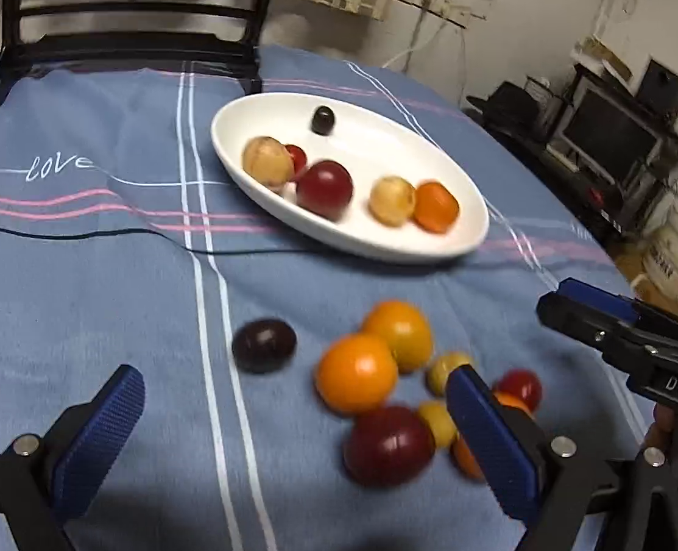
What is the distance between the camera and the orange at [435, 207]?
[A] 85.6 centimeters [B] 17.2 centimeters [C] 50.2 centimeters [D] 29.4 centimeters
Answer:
D
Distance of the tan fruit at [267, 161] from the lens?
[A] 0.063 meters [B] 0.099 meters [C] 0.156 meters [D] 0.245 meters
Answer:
D
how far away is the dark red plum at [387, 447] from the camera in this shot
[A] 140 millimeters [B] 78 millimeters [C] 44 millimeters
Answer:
A
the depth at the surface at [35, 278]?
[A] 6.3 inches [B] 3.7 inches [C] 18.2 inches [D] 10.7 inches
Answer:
A
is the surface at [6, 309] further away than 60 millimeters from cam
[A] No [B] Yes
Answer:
B
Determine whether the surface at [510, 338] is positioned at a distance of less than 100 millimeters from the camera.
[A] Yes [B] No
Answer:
B
